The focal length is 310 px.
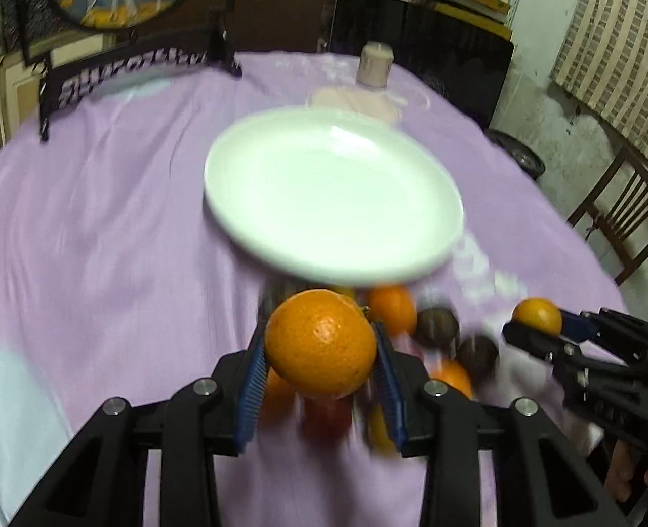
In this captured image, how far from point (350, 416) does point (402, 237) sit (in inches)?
6.97

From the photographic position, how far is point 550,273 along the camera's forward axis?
0.989ft

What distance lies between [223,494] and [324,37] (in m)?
1.41

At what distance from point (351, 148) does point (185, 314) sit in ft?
0.90

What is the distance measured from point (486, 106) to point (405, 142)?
1.46 metres

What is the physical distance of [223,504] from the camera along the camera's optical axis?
134mm

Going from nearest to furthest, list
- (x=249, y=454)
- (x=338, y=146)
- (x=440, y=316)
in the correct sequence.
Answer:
(x=249, y=454), (x=440, y=316), (x=338, y=146)

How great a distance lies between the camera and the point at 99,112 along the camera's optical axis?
36.6 cm

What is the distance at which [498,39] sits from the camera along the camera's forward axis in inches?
42.22

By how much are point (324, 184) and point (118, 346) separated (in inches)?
9.66

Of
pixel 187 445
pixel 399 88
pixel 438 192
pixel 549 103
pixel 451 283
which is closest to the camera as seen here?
pixel 187 445

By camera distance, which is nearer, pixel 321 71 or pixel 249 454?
pixel 249 454

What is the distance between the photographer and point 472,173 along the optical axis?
398mm

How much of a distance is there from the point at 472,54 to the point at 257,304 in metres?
1.57

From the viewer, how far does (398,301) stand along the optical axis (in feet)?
0.69

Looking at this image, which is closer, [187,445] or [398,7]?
[187,445]

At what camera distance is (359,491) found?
153mm

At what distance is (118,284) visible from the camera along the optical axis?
0.21 metres

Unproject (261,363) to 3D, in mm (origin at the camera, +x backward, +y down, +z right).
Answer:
(-94, 32, -20)

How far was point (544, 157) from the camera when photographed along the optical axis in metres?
1.26

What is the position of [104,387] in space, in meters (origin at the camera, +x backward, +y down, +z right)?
(-0.157, 0.085, -0.145)

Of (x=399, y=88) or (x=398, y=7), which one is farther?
(x=398, y=7)

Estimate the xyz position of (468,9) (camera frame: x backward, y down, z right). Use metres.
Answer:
(-1.048, -1.268, 0.744)
